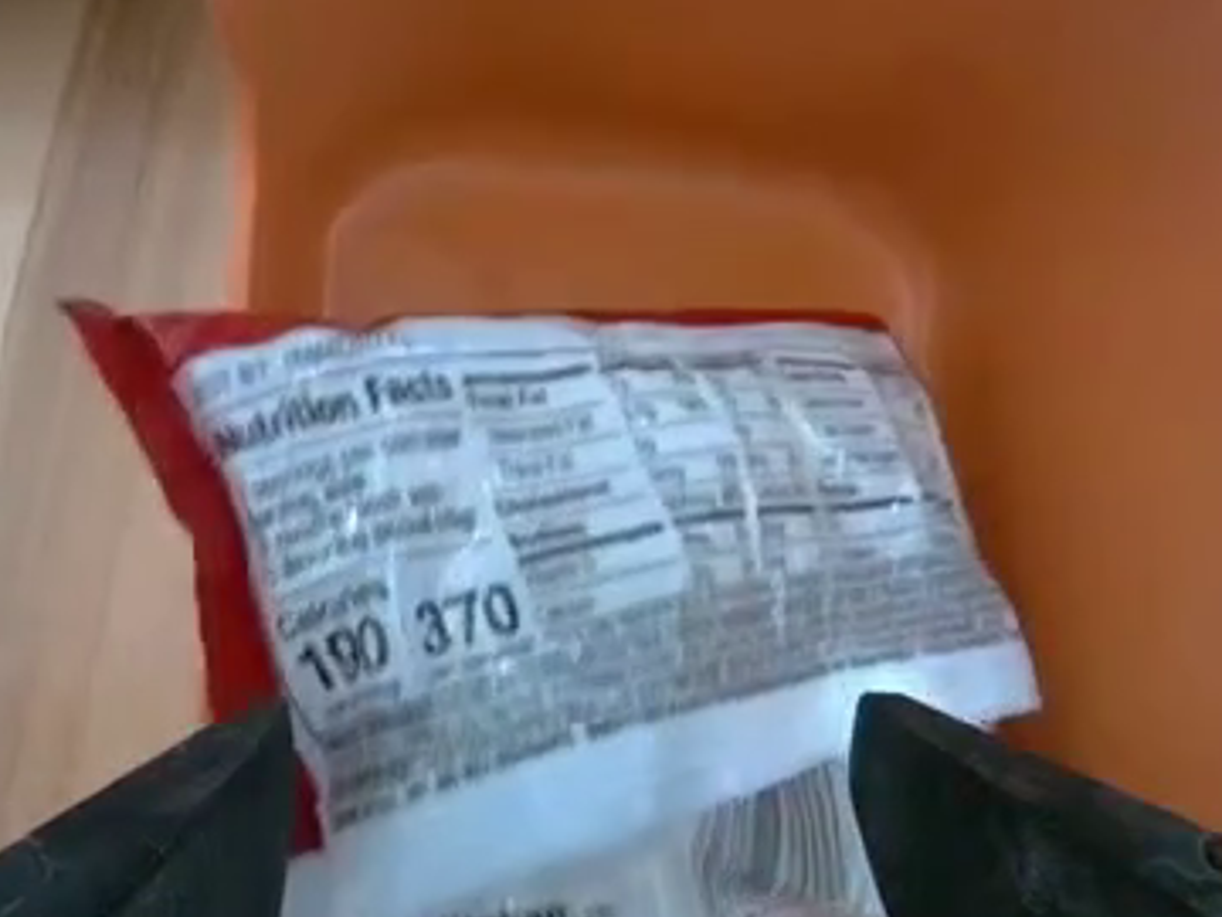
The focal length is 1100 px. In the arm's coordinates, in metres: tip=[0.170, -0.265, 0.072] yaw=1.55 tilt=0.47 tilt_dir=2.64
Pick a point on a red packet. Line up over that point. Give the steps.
Red packet: pixel (565, 630)
Spot straight below the gripper: (545, 739)
Gap right in the picture ≈ 0.003 m
Gap up in the picture ≈ 0.012 m
Picture right, in the arm's axes = (cos(yaw), sin(yaw)) = (cos(1.55), sin(1.55)) = (0.021, 1.000)
Picture up, in the arm's axes = (-sin(yaw), cos(yaw)) = (-1.000, 0.021)
Move = gap right * picture right + gap up * picture up = 0.003 * (0.021, 1.000) + 0.012 * (-1.000, 0.021) = (-0.012, 0.003) m
Goal = tip + move = (0.170, -0.265) + (-0.012, 0.003) = (0.158, -0.262) m
Distance to move = sqrt((-0.012)^2 + 0.003^2) = 0.012 m
Already lined up (within 0.02 m)? 0.012 < 0.02, so yes
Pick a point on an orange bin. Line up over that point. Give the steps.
Orange bin: pixel (1145, 378)
Spot straight below the gripper: (545, 739)
Gap right in the picture ≈ 0.089 m
Gap up in the picture ≈ 0.047 m
Picture right, in the arm's axes = (cos(yaw), sin(yaw)) = (cos(1.55), sin(1.55)) = (0.021, 1.000)
Picture up, in the arm's axes = (-sin(yaw), cos(yaw)) = (-1.000, 0.021)
Move = gap right * picture right + gap up * picture up = 0.089 * (0.021, 1.000) + 0.047 * (-1.000, 0.021) = (-0.045, 0.090) m
Goal = tip + move = (0.170, -0.265) + (-0.045, 0.090) = (0.125, -0.175) m
Distance to move = sqrt((-0.045)^2 + 0.090^2) = 0.101 m
Already lined up (within 0.02 m)? 0.101 >= 0.02, so no
